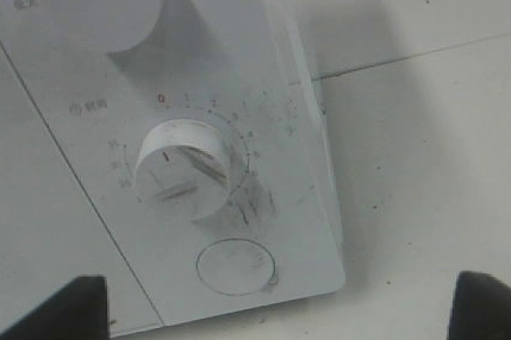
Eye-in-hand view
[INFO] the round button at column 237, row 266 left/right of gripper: Left.
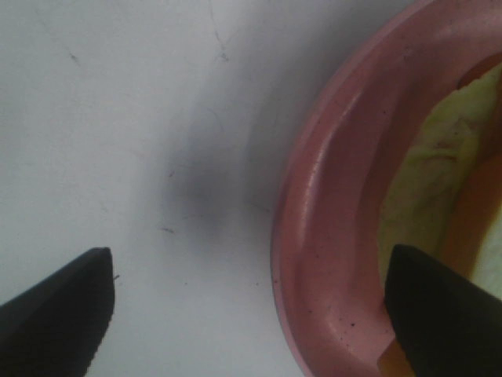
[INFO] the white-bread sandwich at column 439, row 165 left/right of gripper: Right.
